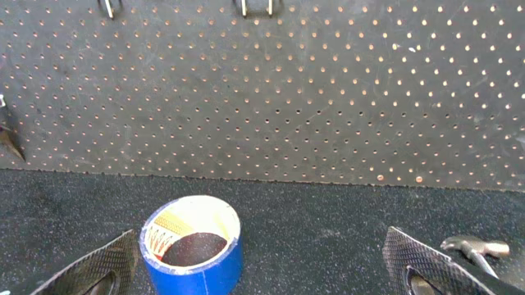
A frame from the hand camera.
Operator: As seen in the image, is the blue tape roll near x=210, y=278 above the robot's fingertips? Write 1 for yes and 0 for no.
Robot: 0
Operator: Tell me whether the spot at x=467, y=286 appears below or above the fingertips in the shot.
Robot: below
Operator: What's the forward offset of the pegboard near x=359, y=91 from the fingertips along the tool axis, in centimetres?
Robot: 23.7cm
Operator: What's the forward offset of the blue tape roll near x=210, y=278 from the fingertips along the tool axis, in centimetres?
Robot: 6.7cm
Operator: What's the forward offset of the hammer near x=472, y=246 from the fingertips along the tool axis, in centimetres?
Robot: 11.9cm
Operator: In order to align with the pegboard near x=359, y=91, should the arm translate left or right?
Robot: right
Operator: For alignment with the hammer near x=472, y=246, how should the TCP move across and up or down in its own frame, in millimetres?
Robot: right by 209mm, then down by 136mm
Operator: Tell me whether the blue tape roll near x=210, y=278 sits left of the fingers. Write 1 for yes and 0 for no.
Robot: 1
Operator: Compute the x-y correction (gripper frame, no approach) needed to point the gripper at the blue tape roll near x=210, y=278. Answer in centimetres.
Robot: left by 4.2cm, then down by 11.9cm
